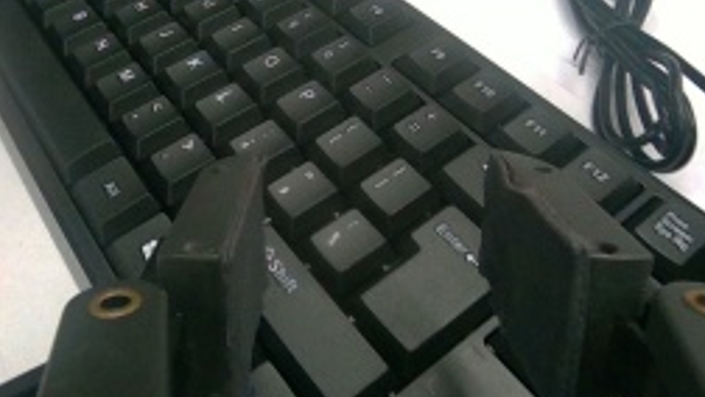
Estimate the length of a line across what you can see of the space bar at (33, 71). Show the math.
True span: about 1.5 cm
Opposite edges: (11, 86), (53, 59)
Apparent span = sqrt((53 - 11)^2 + (86 - 59)^2) = 50 px
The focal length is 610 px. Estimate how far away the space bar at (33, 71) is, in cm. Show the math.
Depth = focal length * true span / apparent span = 610 * 1.5 / 50 = 18.3 cm
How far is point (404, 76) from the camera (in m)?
0.184
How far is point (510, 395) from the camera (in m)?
0.123
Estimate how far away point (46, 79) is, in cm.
18.9
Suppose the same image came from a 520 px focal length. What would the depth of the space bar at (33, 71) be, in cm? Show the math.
Depth = focal length * true span / apparent span = 520 * 1.5 / 50 = 15.6 cm
